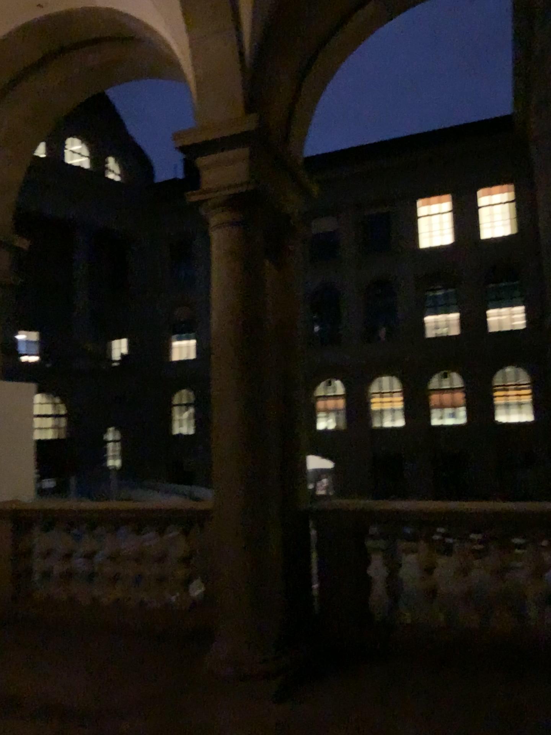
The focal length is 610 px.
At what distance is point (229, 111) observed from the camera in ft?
13.3

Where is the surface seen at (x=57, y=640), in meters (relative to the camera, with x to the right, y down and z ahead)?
(-1.63, 2.11, 4.62)

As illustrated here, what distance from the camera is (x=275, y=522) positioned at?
418cm

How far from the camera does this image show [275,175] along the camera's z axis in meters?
4.39

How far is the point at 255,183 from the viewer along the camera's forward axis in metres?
4.09

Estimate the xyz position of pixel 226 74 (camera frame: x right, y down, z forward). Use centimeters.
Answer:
(-31, -187, 402)

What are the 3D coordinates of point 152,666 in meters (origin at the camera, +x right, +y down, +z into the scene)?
(-0.81, 2.02, 4.05)

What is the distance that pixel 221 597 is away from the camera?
3.98 meters

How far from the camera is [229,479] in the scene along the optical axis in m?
3.82

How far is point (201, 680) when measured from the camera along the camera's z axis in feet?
12.2

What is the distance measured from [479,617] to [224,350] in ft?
7.80

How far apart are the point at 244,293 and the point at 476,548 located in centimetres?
226

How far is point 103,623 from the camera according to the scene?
4.98 m

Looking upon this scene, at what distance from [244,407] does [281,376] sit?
67 cm

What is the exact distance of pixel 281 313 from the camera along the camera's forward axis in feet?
14.8
